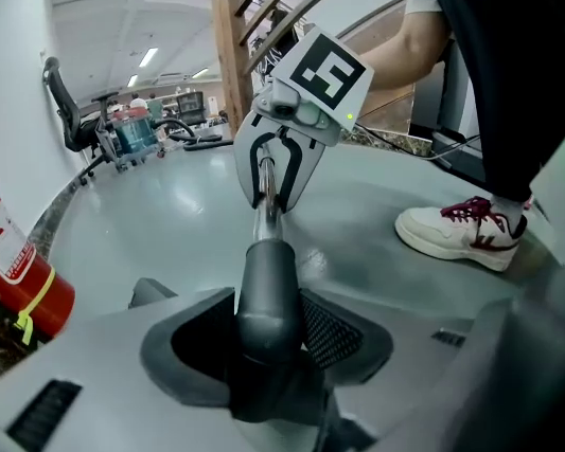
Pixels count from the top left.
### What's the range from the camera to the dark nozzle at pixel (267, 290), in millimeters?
96

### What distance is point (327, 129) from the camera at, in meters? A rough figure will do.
0.16

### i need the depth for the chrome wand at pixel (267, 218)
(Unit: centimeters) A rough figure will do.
14

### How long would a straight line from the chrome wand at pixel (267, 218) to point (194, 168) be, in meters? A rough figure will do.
0.68

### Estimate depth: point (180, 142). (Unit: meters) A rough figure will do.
1.22

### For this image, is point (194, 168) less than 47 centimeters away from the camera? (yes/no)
no

